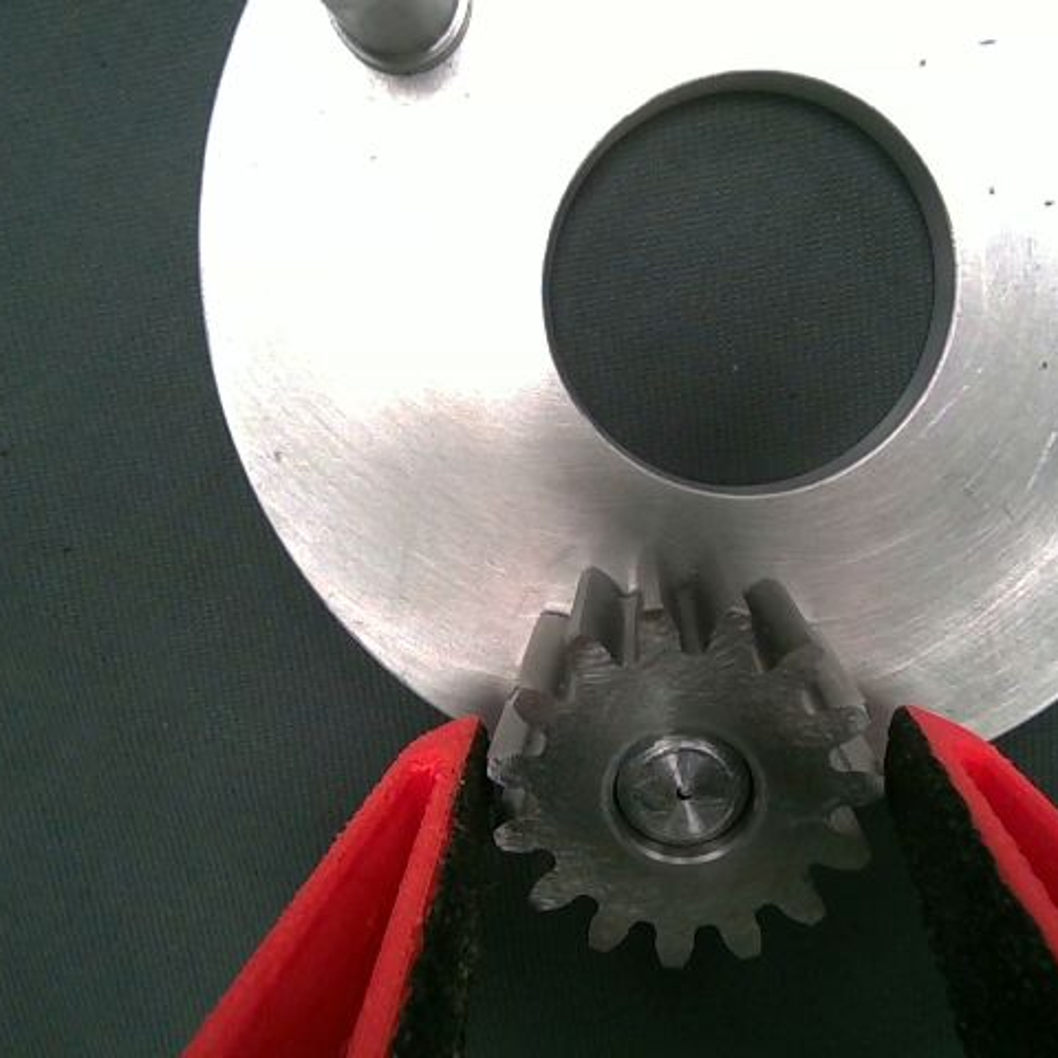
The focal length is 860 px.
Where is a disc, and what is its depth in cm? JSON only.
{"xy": [391, 508], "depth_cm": 11.2}
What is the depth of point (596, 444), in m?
0.11
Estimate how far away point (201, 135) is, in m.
0.11
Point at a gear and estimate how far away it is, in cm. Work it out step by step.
Position in the image: (682, 796)
Opposite edges: (495, 757), (880, 786)
Size in the image = sqrt((880 - 495)^2 + (786 - 757)^2) = 386 px
Physical size: about 3.9 cm
Distance from the camera = focal length * physical size / size in the image = 860 * 3.9 / 386 = 8.7 cm
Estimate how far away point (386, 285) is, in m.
0.11
